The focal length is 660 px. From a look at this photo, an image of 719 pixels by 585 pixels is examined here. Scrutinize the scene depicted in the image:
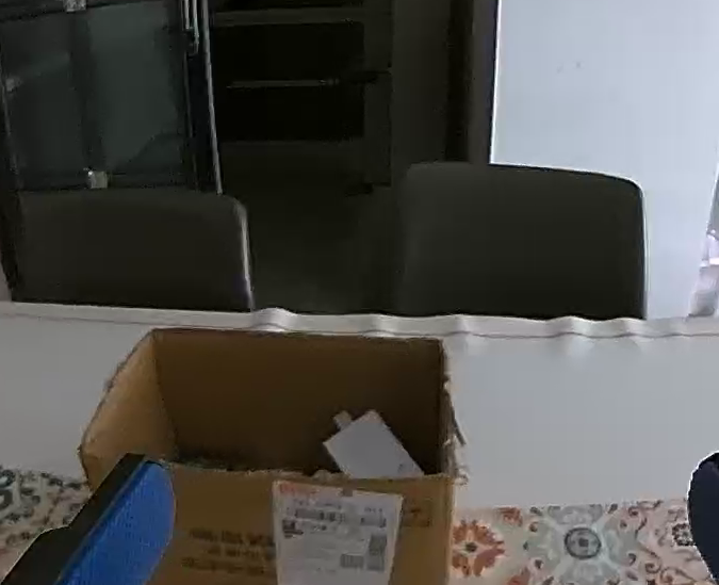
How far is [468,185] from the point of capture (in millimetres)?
924

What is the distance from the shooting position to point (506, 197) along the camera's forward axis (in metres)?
0.916

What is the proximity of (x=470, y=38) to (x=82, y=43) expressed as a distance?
1.033m

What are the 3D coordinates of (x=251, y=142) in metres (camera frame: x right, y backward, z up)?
(-0.607, -3.562, 0.828)

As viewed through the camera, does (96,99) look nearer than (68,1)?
No

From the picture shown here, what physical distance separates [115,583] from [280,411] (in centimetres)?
43.9

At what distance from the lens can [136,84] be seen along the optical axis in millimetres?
1638

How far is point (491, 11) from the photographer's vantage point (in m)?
1.355

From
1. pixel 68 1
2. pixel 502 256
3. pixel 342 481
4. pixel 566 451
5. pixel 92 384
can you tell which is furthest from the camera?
pixel 68 1

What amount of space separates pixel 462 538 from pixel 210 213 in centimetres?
52.9

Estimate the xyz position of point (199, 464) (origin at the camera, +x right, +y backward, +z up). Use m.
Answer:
(-0.139, -0.543, -0.147)

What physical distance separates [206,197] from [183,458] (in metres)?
0.397

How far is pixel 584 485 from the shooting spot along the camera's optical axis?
541 millimetres

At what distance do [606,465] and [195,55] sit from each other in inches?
55.82

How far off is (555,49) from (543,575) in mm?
1249

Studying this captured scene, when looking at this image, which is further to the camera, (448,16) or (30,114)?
(30,114)

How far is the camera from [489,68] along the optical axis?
1.424 meters

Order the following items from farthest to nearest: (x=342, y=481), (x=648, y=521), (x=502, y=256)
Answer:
1. (x=502, y=256)
2. (x=648, y=521)
3. (x=342, y=481)

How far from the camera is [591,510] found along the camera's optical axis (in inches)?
20.23

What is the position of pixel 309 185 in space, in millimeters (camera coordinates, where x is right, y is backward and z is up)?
(-239, -3063, 498)

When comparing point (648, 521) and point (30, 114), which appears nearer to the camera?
point (648, 521)

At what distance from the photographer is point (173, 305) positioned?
859mm

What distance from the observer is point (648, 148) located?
4.878 feet
